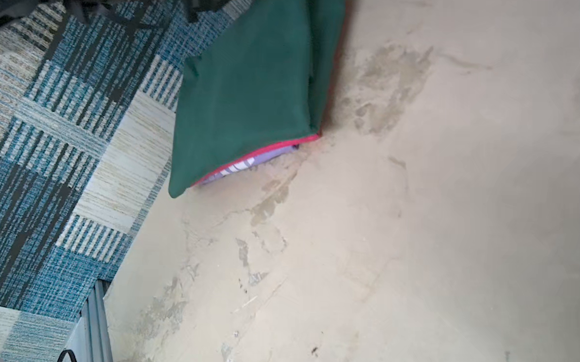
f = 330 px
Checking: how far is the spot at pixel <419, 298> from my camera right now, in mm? 201
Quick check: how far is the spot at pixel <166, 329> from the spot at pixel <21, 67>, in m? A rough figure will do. 0.46
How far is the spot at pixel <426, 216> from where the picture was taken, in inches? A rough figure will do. 9
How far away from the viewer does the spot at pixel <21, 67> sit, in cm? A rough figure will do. 50
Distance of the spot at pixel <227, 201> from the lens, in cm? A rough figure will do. 41
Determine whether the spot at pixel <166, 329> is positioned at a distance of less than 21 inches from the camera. Yes.
